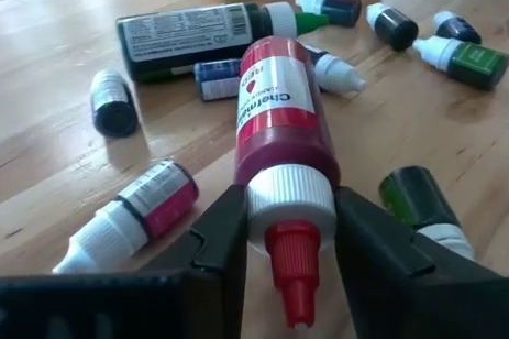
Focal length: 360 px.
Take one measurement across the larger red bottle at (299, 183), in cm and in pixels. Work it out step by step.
Physical size ≈ 3.2 cm
Edge pixels: (234, 180), (337, 185)
Size in the image = sqrt((337 - 234)^2 + (185 - 180)^2) = 103 px
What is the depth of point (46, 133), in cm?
17.1
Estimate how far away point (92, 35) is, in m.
0.259
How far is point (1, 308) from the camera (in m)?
0.034
